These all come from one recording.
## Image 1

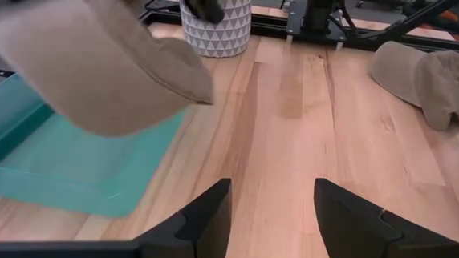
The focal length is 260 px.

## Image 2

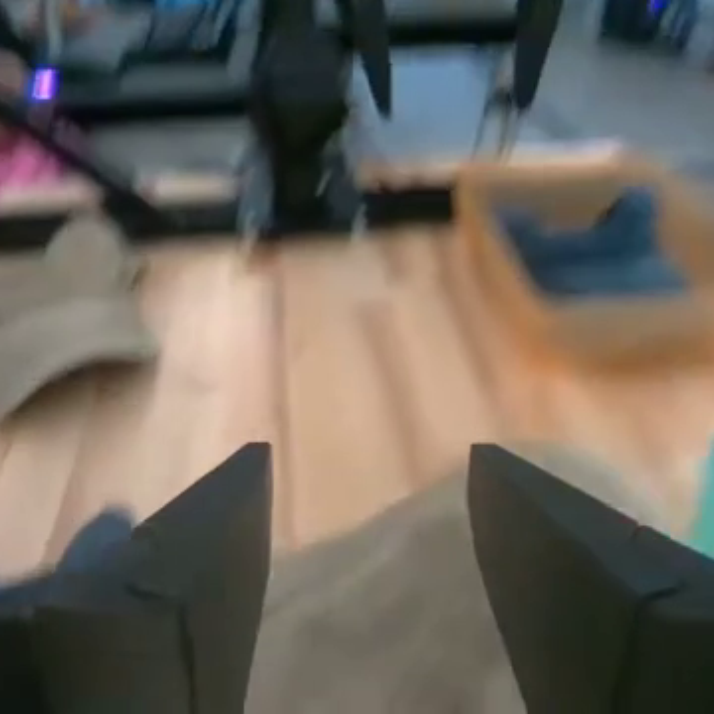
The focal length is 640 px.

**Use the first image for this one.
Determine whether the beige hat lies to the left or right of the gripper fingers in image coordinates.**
right

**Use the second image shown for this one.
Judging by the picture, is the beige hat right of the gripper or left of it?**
left

